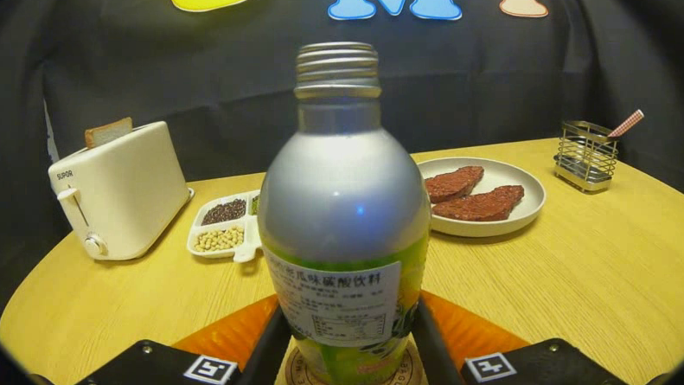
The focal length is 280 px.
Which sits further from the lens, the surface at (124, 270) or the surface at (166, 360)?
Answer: surface at (124, 270)
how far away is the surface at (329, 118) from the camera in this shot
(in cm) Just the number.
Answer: 8.2
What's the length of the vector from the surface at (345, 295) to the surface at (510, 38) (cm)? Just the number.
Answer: 82.9
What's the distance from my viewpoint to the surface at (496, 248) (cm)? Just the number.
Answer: 25.2
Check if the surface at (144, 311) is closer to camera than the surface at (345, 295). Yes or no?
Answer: No.
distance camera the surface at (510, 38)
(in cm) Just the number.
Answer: 55.5
